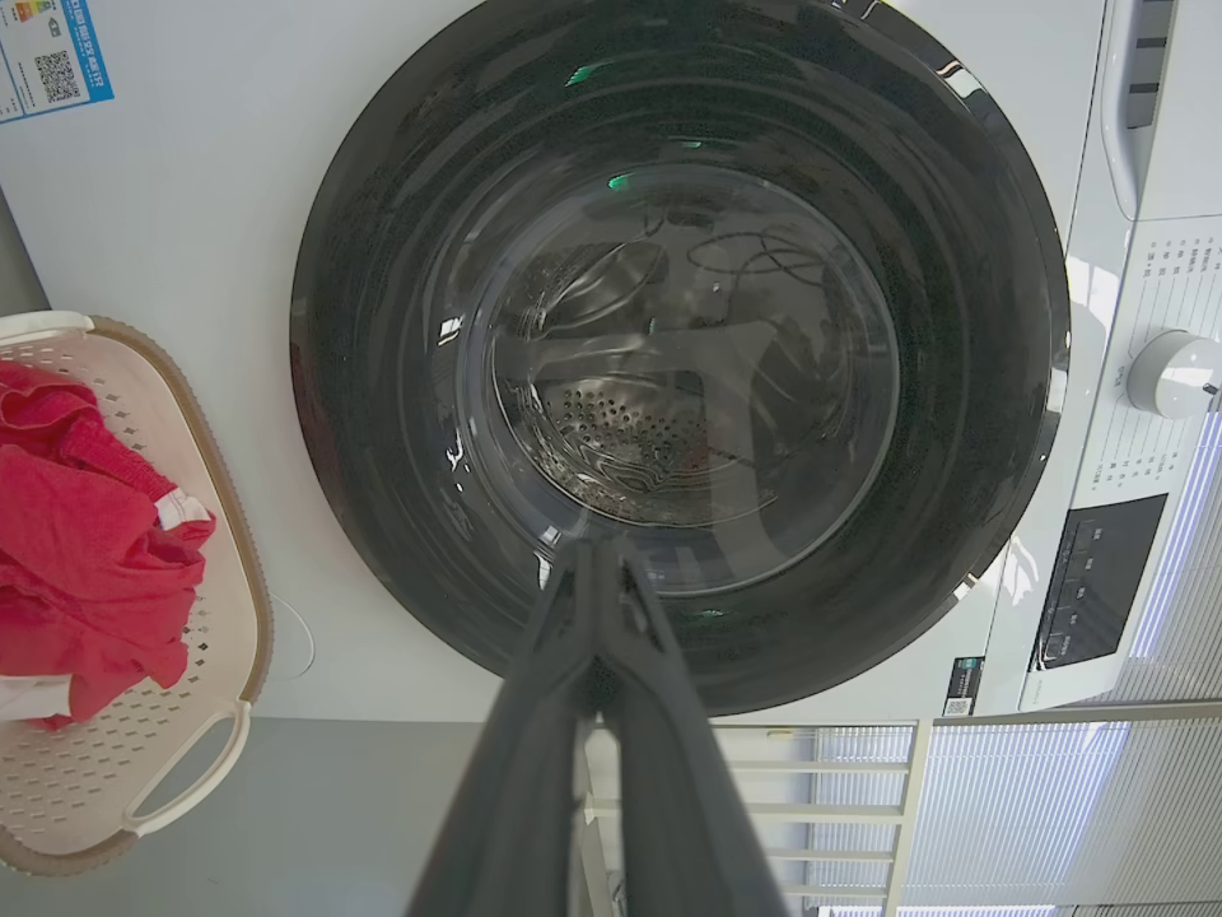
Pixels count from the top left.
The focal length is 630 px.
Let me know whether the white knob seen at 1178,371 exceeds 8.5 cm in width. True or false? False
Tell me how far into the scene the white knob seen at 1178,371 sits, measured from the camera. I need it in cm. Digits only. 33.9
